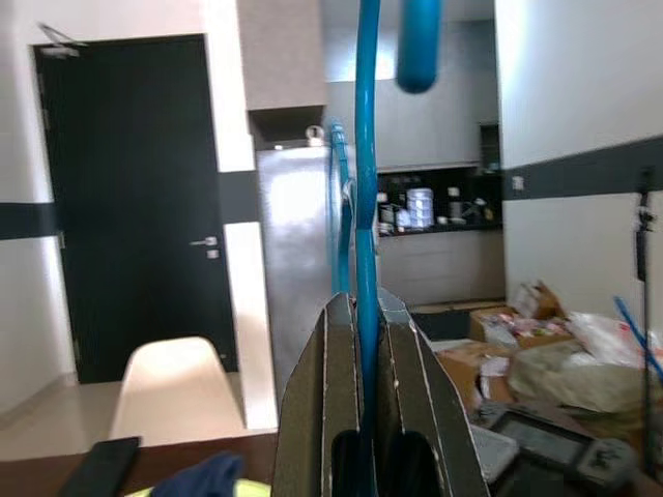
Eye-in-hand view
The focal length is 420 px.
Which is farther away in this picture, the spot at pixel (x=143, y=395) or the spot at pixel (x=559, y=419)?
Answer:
spot at pixel (x=143, y=395)
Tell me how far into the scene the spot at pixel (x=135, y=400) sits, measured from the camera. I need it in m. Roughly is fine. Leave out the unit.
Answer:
1.03
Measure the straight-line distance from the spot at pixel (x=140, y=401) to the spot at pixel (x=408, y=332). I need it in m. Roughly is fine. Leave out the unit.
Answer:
1.12
